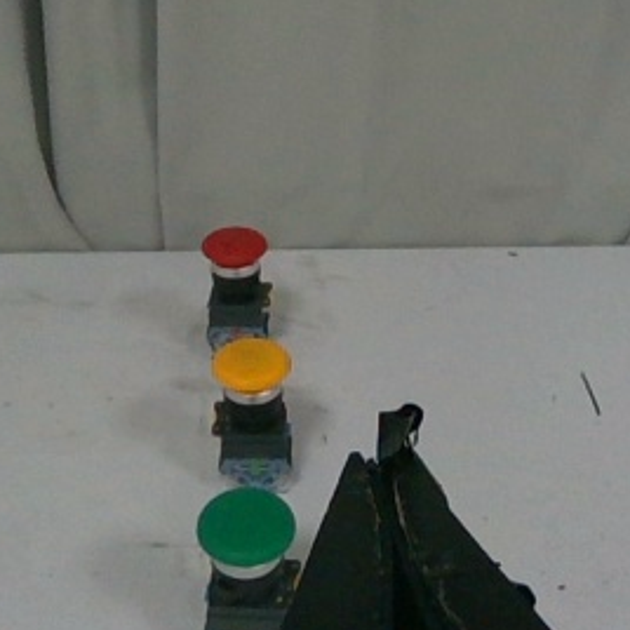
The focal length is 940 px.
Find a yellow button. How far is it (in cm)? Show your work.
Location: (250, 365)
Opposite edges: (212, 366), (290, 366)
Apparent size = 290 - 212 = 78 px
Actual size ≈ 3.7 cm
Distance = focal length · actual size / apparent size = 940 · 3.7 / 78 = 44.6 cm
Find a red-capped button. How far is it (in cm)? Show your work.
Location: (233, 248)
Opposite edges: (203, 248), (266, 248)
Apparent size = 266 - 203 = 63 px
Actual size ≈ 3.7 cm
Distance = focal length · actual size / apparent size = 940 · 3.7 / 63 = 55.2 cm
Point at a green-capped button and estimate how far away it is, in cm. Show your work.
Location: (245, 530)
Opposite edges: (198, 526), (295, 526)
Apparent size = 295 - 198 = 97 px
Actual size ≈ 3.7 cm
Distance = focal length · actual size / apparent size = 940 · 3.7 / 97 = 35.9 cm
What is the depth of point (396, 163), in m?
0.632
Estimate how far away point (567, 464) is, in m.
0.497
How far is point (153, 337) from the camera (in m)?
0.599
